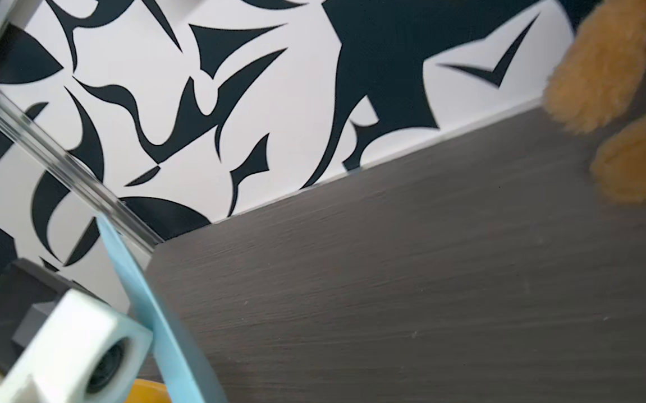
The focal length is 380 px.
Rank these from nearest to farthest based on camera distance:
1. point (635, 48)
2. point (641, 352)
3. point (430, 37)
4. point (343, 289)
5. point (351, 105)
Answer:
1. point (635, 48)
2. point (641, 352)
3. point (343, 289)
4. point (430, 37)
5. point (351, 105)

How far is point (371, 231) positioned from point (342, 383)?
0.157m

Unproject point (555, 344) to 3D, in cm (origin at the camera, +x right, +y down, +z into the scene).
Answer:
(14.4, 8.8, 27.9)

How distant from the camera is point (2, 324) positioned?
0.089 metres

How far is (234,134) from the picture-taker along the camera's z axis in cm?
52.4

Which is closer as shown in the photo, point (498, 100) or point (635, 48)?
point (635, 48)

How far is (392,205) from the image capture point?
17.16 inches

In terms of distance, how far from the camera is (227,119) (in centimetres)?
50.9

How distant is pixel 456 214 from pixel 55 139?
60.4 centimetres

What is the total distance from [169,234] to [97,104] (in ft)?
0.880

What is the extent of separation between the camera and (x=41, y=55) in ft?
1.514

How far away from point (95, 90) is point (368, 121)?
14.81 inches

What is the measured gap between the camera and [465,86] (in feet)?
1.487

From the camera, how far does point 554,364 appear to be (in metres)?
0.270

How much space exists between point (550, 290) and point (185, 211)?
20.71 inches

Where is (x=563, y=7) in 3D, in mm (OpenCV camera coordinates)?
(198, -153, 402)

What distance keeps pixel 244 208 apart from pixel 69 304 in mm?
533

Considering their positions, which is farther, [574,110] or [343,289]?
[343,289]

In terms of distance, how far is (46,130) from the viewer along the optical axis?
0.554 m

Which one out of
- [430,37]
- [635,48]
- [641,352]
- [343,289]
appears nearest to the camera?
[635,48]

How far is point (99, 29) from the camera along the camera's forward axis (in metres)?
0.436

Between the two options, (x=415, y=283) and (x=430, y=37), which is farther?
(x=430, y=37)

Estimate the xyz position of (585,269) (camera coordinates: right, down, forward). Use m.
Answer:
(0.172, 0.045, 0.304)
